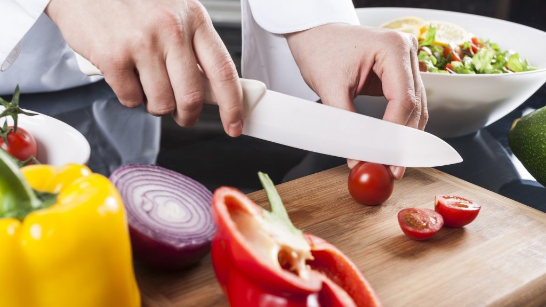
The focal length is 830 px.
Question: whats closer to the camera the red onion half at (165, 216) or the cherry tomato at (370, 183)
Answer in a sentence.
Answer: Comparing how far the red onion half at (165, 216) and the cherry tomato at (370, 183) are from the camera, the nearer is the red onion half.

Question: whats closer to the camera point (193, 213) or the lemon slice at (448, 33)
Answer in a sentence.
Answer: Comparing how far point (193, 213) and the lemon slice at (448, 33) are from the camera, the nearer is point (193, 213).

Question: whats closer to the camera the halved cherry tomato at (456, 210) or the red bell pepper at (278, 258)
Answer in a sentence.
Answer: Comparing how far the halved cherry tomato at (456, 210) and the red bell pepper at (278, 258) are from the camera, the nearer is the red bell pepper.

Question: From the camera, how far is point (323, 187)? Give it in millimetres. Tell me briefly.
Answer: The distance from the camera to point (323, 187) is 613 millimetres.

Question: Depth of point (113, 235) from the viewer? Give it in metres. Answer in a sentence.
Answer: From where the picture was taken, point (113, 235) is about 0.431 metres away.

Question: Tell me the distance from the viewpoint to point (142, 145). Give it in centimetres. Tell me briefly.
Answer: Along the camera's viewing axis, point (142, 145) is 67.3 centimetres out.

